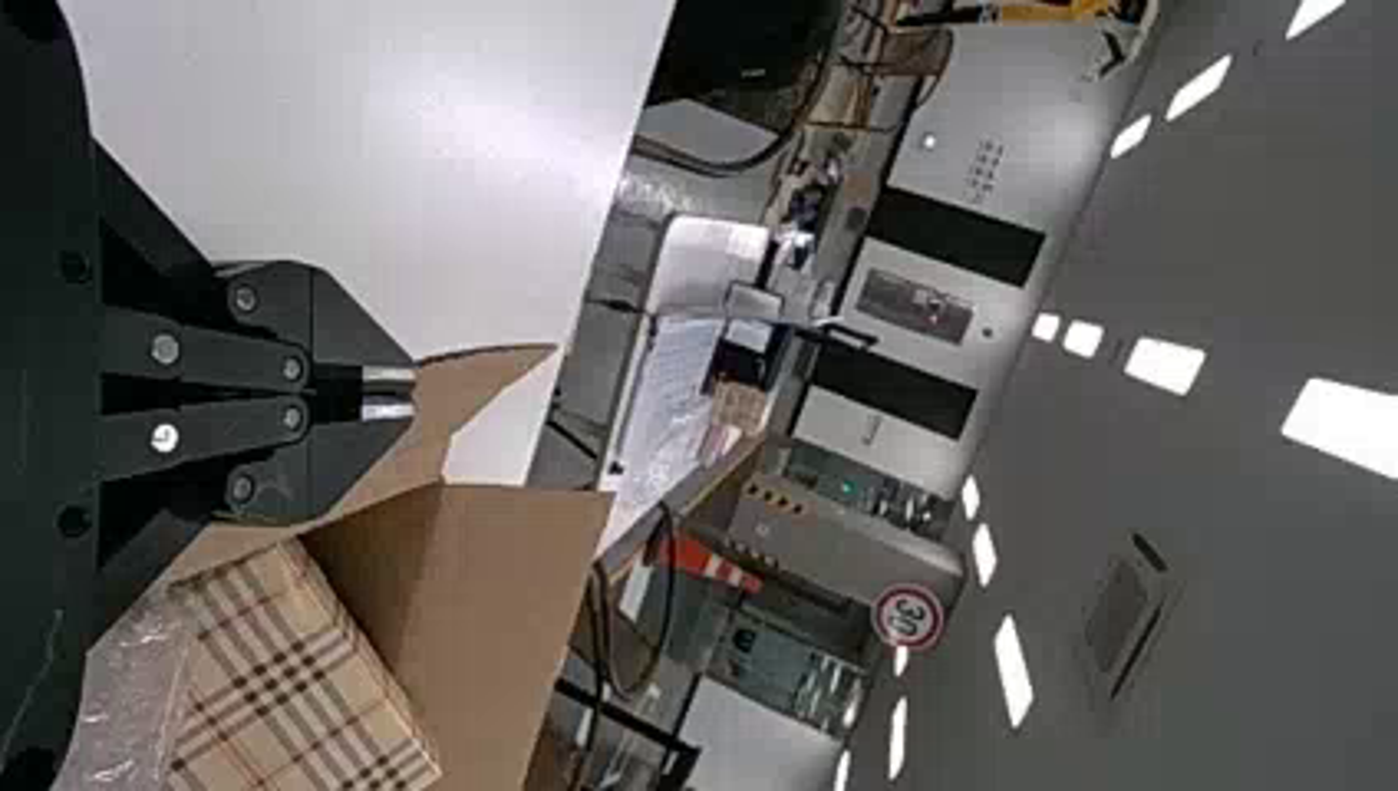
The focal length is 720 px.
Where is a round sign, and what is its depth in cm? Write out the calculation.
Pixel: (911, 617)
Edge pixels: (875, 616), (944, 616)
Size in pixels = 944 - 875 = 69 px
True size ~ 44.9 cm
Distance from the camera = focal length * true size / size in pixels = 720 * 44.9 / 69 = 468.5 cm
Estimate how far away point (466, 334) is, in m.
0.436
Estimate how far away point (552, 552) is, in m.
0.308
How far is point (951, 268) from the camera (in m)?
9.553
